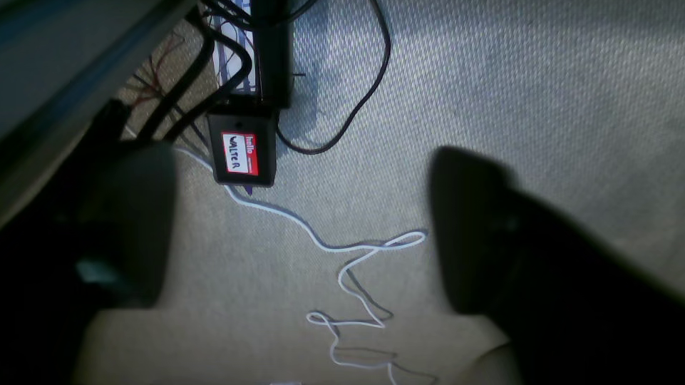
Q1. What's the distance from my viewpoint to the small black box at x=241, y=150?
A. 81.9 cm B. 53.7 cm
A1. B

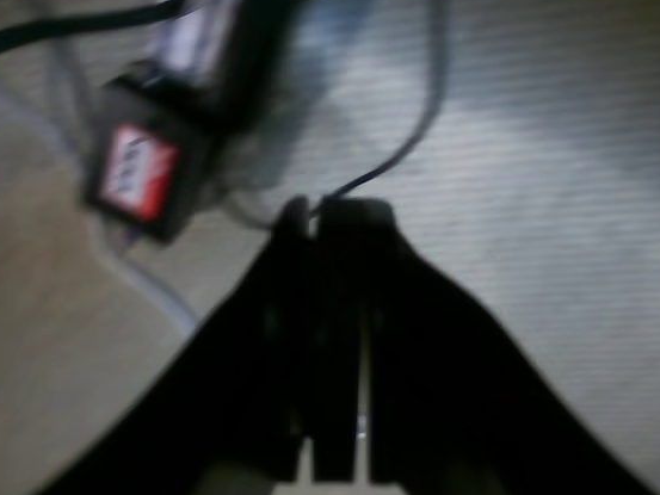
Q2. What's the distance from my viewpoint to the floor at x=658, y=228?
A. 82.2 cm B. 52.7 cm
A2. B

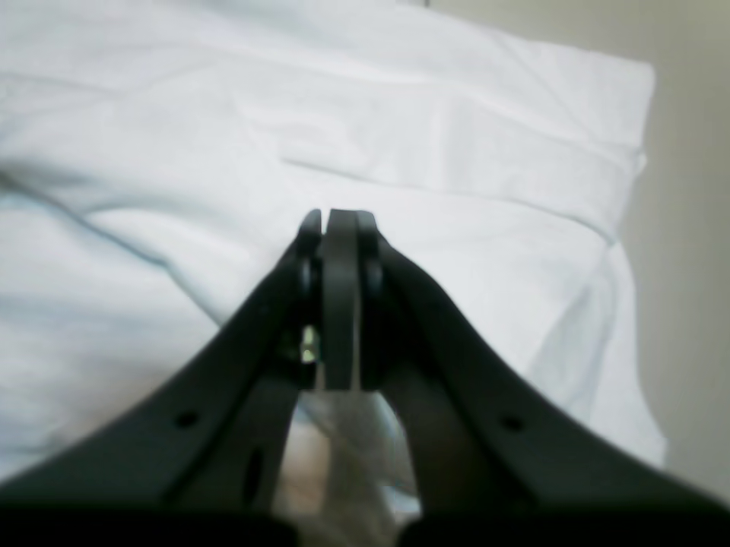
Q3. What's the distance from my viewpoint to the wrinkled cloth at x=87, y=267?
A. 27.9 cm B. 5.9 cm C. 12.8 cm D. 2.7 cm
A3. C

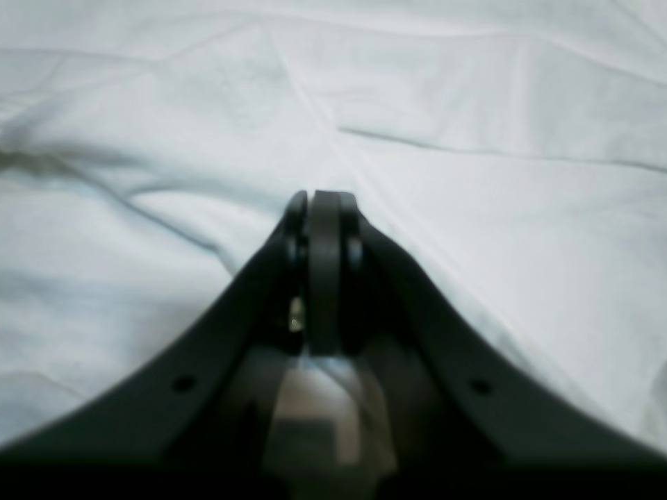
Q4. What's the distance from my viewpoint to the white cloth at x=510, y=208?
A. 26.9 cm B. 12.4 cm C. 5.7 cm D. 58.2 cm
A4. B

